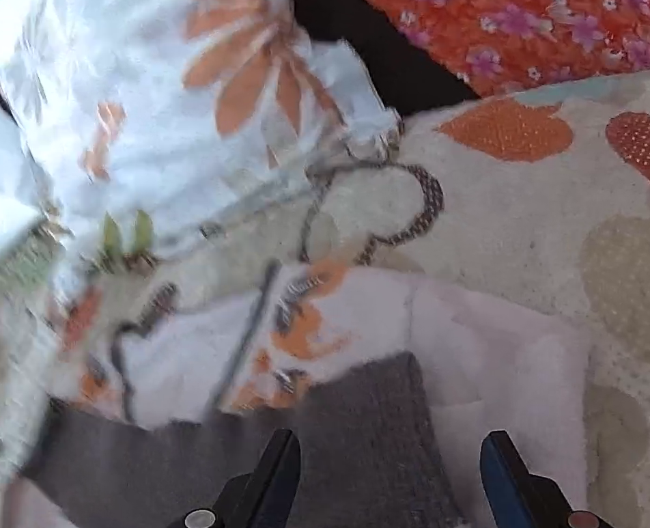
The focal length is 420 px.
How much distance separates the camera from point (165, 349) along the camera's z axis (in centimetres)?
27.8

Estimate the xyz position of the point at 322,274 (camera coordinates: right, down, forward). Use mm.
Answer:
(-1, 6, 237)

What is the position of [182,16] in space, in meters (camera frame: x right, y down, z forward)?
(-0.118, -0.198, 0.278)

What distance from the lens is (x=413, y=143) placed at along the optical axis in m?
0.302

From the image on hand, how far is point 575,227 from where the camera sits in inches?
7.41

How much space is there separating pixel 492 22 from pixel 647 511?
36.3 centimetres

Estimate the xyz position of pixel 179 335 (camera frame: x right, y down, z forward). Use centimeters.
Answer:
(-10.2, 4.6, 27.6)

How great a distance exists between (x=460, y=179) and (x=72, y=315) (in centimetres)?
44.2

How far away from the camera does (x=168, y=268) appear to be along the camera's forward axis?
1.210 feet

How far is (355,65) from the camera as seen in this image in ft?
1.072

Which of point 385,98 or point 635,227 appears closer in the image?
point 635,227

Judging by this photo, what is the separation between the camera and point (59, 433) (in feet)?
0.925

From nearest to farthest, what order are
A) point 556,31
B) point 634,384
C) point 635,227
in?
point 634,384 → point 635,227 → point 556,31

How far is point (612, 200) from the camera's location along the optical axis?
18.5cm

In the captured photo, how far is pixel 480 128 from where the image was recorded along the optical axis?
279 mm

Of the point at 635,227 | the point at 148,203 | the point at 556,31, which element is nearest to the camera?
the point at 635,227

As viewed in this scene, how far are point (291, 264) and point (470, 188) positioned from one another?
119mm

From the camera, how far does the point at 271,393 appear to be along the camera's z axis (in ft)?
0.679

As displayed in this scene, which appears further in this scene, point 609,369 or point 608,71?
point 608,71

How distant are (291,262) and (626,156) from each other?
0.743 ft

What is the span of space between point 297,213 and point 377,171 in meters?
0.066

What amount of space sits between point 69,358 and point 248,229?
25.1 centimetres

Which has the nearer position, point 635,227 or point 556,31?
point 635,227
